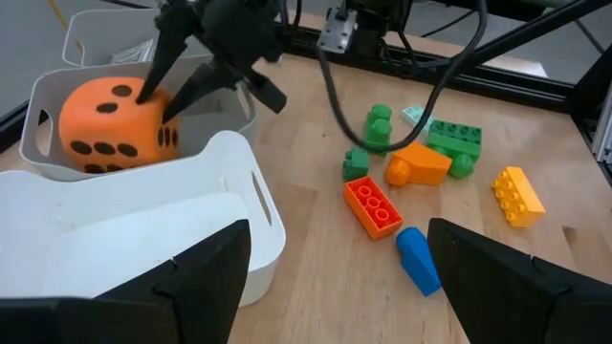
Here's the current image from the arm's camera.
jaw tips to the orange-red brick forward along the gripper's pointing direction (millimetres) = 187
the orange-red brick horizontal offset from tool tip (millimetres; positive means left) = -54
